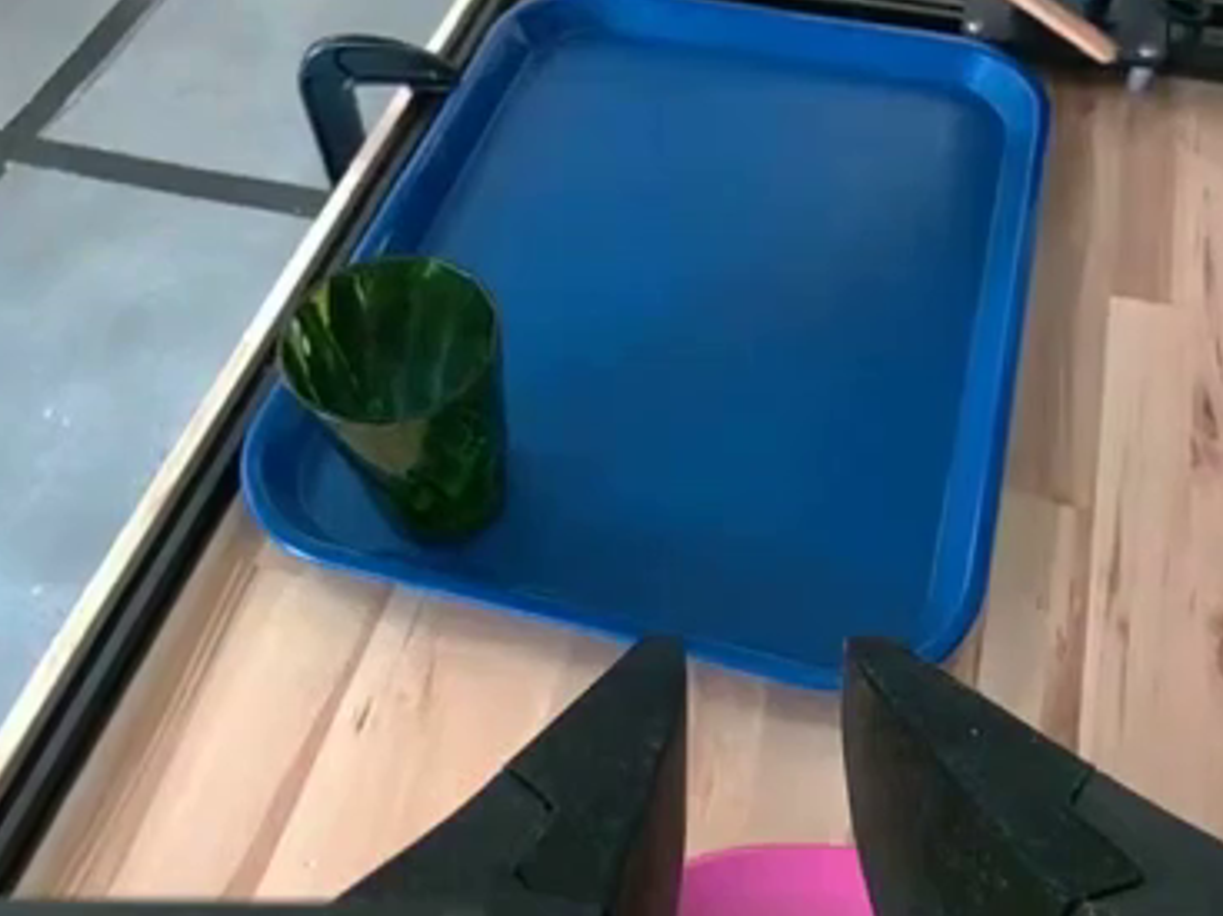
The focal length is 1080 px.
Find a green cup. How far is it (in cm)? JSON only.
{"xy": [391, 334], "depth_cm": 47.1}
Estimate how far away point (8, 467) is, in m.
1.592
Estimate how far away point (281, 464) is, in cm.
52.4
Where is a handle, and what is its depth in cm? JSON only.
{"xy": [348, 61], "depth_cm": 65.6}
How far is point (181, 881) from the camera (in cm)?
43.4
